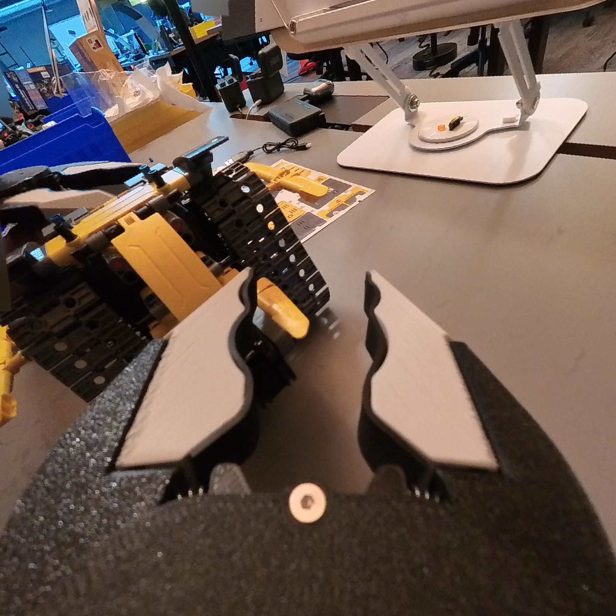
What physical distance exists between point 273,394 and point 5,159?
787 millimetres

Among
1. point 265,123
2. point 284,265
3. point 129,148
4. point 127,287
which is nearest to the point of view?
point 127,287

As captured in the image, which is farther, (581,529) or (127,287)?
(127,287)

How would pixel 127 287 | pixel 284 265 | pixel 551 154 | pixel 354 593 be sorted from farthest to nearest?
1. pixel 551 154
2. pixel 284 265
3. pixel 127 287
4. pixel 354 593

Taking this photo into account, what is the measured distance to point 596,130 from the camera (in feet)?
0.921

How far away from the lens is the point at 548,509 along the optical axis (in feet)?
0.179

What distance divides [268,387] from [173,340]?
0.091 metres

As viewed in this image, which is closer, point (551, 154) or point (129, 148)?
point (551, 154)

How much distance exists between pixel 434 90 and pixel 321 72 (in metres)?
3.013

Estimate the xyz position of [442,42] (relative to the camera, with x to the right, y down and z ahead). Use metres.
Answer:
(1.264, -2.491, 2.879)

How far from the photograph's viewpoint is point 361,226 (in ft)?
0.970

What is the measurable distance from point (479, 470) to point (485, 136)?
37.1 centimetres

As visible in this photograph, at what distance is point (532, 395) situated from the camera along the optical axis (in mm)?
159

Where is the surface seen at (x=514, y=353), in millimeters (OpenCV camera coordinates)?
(116, 26, 175)

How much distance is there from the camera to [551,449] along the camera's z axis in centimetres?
6.4

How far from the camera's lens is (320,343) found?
0.222 m

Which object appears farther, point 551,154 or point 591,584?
point 551,154

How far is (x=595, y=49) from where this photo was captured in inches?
77.17

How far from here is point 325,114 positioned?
0.525 meters

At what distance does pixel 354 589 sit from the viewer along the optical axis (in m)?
0.043

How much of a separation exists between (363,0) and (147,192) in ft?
0.751

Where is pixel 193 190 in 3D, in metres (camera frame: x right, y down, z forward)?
(-0.060, -0.061, 0.164)

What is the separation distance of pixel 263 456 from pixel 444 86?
54.4 centimetres
